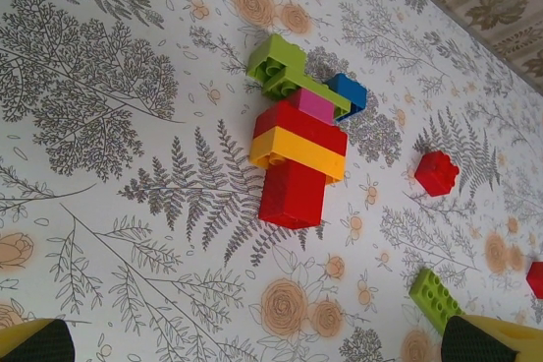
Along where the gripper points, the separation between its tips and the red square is 26.5 cm.
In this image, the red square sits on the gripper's right.
